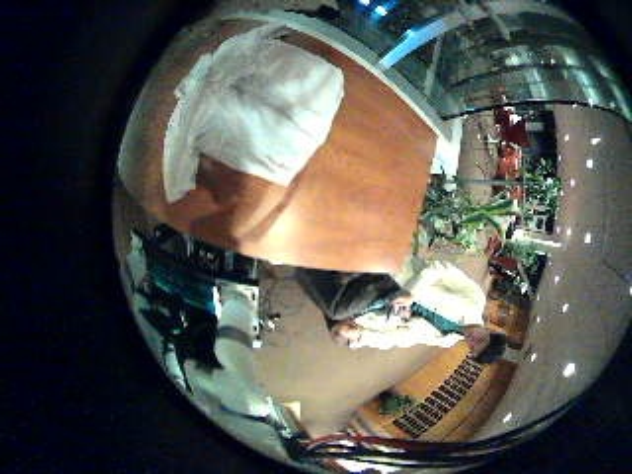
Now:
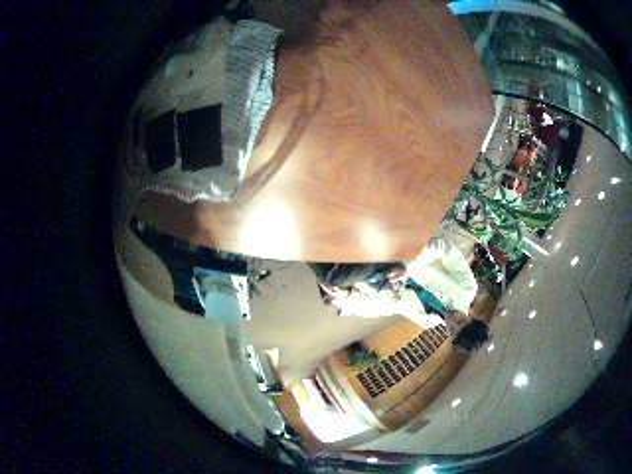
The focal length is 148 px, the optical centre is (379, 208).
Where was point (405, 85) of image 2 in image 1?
[348, 143]
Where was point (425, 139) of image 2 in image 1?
[372, 172]
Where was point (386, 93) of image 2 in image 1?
[337, 152]
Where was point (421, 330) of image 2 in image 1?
[455, 365]
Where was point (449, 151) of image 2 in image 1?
[397, 176]
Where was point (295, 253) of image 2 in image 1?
[294, 258]
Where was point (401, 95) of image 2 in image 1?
[347, 150]
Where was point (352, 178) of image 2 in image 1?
[326, 204]
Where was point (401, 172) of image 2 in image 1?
[360, 197]
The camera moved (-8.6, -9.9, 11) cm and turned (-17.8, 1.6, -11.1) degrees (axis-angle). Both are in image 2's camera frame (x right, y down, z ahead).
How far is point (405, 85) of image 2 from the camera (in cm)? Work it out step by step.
Same point in image 1: (348, 143)
Lens distortion: too large to triangulate
Depth ≈ 18.6 cm
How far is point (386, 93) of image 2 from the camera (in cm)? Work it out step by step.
Same point in image 1: (337, 152)
Lens distortion: too large to triangulate
Depth ≈ 17.9 cm
